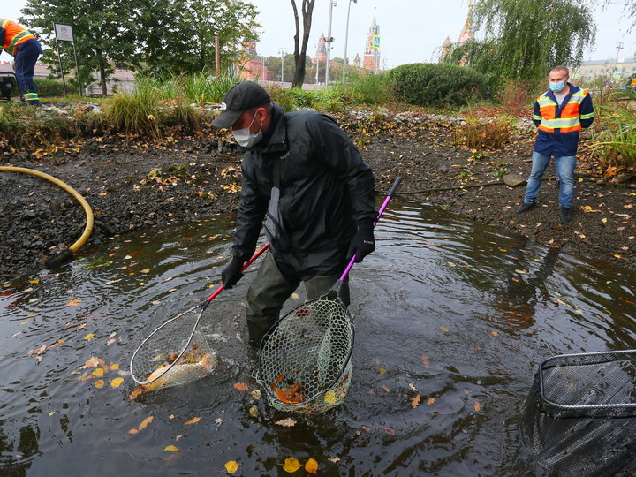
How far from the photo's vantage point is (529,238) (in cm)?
692

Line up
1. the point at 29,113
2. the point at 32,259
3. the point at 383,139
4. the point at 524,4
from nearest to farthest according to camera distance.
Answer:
1. the point at 32,259
2. the point at 29,113
3. the point at 383,139
4. the point at 524,4

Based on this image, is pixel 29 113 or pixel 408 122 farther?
pixel 408 122

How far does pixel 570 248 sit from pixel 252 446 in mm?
5956

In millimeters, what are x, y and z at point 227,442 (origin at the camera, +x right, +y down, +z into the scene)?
(-657, 1479, 2808)

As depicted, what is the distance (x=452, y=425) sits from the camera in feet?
9.87

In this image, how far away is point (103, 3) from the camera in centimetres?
1728

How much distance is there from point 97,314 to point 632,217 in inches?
318

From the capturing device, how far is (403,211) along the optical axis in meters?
8.23

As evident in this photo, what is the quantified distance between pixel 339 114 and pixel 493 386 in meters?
11.7

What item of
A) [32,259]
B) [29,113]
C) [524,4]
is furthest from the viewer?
[524,4]

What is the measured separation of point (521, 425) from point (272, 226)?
2.35 m

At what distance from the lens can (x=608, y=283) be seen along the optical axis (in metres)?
5.36

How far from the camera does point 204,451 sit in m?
2.73

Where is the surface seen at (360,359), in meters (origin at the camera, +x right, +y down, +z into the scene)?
(0.40, 1.14, 3.72)

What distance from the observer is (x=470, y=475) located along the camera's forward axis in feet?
8.63

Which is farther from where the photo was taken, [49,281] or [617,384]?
[49,281]

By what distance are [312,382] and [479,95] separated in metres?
17.2

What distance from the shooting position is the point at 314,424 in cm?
297

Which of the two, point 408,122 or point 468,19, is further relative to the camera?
point 468,19

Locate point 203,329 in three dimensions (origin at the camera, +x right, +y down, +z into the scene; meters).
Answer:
(-1.21, 0.97, 4.09)

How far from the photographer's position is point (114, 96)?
9.49 meters

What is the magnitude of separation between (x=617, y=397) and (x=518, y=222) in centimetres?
512
